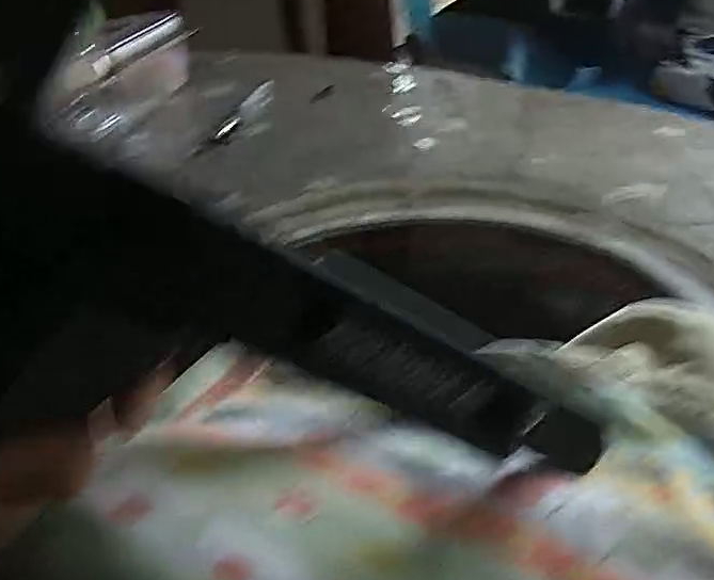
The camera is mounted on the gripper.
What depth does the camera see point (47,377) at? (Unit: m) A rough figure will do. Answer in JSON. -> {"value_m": 0.15}
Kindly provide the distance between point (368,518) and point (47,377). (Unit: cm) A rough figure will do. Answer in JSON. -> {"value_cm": 9}
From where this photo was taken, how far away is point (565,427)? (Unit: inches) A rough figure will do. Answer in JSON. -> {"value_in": 7}
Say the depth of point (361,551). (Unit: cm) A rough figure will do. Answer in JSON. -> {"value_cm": 19}
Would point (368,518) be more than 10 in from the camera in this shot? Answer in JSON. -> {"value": false}
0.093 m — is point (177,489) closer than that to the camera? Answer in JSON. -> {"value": false}
